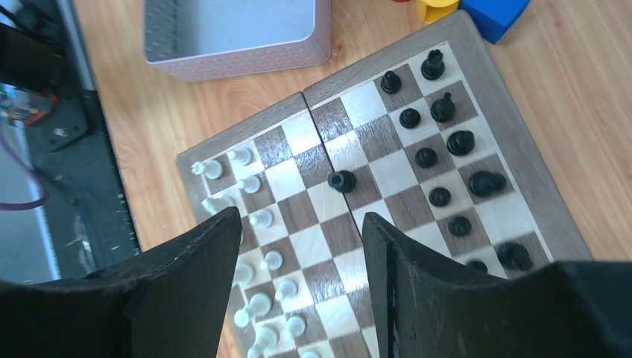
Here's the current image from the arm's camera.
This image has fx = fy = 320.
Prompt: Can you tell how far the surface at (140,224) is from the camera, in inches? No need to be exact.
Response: 14 in

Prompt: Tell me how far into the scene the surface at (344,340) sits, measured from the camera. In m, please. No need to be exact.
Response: 0.26 m

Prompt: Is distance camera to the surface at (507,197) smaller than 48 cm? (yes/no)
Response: Yes

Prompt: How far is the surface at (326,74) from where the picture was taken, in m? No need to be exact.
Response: 0.30 m

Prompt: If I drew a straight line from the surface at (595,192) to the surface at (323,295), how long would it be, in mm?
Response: 223 mm

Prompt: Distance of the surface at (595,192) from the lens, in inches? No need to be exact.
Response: 9 in

